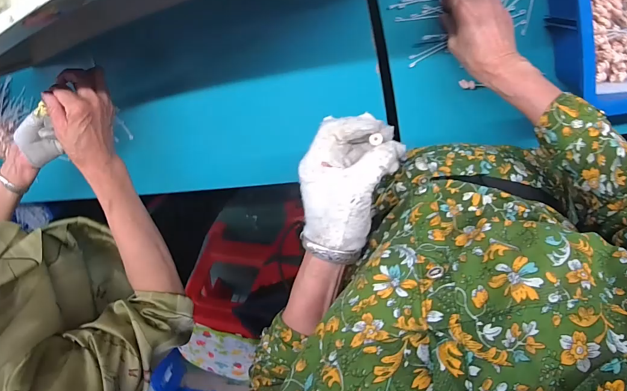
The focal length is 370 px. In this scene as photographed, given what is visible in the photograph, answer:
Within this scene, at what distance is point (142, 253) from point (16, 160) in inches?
9.91

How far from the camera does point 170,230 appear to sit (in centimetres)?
86.1

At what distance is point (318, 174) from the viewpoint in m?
0.31

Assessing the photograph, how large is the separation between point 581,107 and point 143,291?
0.54 m

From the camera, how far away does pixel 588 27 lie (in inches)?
10.52

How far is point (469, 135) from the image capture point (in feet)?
1.47

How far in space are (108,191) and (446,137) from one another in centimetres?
43.5

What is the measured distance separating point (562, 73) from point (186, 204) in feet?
2.58

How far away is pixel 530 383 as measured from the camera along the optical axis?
0.502ft

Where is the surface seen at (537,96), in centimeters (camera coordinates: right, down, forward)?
(21.8, -8.9, 30.2)

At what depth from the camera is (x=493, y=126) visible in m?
0.44

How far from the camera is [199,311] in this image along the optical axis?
110.4 centimetres

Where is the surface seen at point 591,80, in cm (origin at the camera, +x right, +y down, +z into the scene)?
(29.0, -10.8, 28.9)

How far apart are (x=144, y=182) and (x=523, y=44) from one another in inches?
23.18

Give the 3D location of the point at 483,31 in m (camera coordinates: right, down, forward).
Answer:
(0.171, -0.158, 0.313)

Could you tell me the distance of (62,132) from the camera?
0.37 metres

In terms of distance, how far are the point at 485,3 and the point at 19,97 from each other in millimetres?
778

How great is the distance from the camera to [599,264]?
0.20 metres
